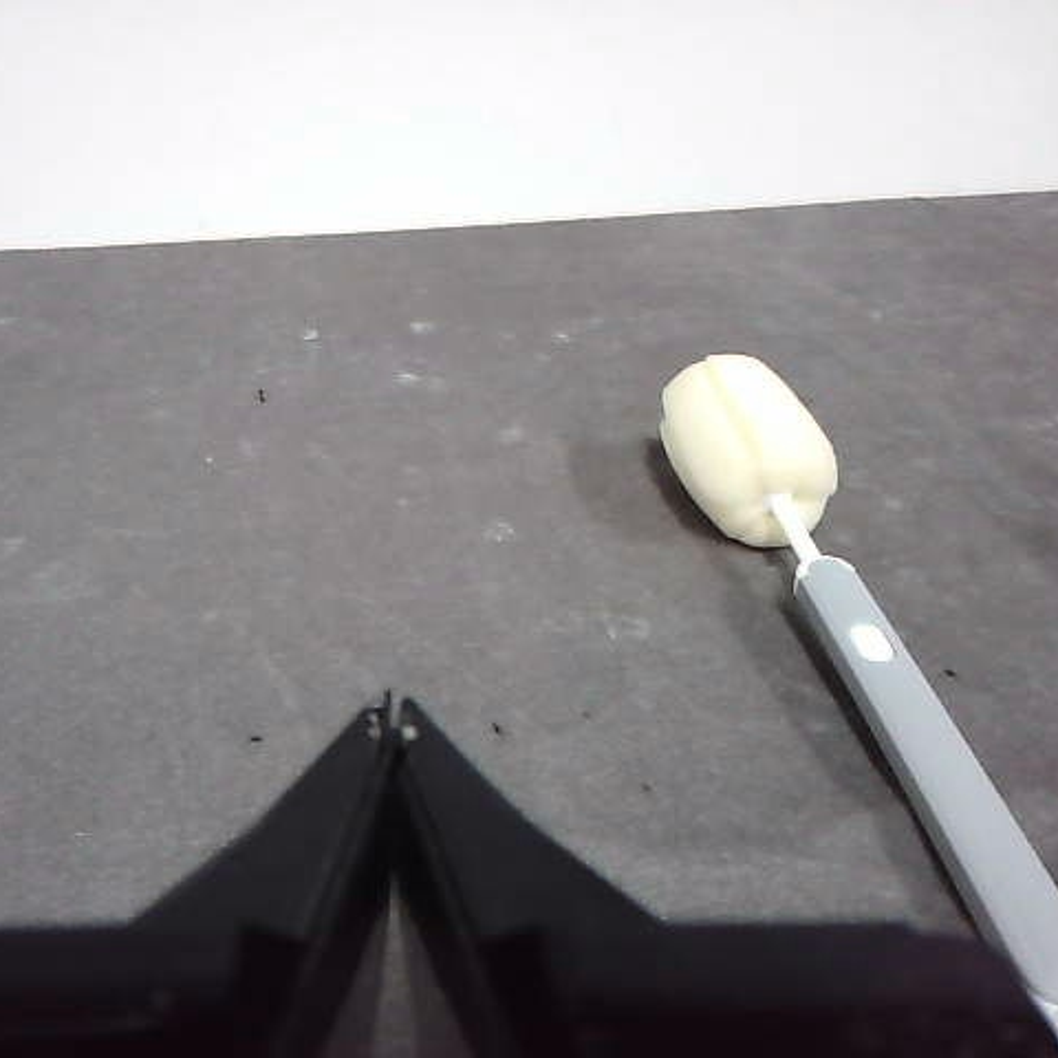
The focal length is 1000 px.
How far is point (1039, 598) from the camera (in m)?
0.35
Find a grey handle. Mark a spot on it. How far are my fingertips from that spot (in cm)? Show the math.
Where the fingertips would meet: pixel (390, 732), depth ≈ 13.3 cm
Grey handle: pixel (1003, 882), depth ≈ 23.6 cm
Ahead = object depth − fingertip depth = 23.6 − 13.3 = 10.3 cm
Right of the fingertips ≈ 14.4 cm
Down from the fingertips ≈ 5.6 cm
Distance = √(ahead² + right² + down²) = √(10.3² + 14.4² + 5.6²) = 18.6 cm
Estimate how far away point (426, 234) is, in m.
0.73
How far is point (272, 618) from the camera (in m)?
0.35
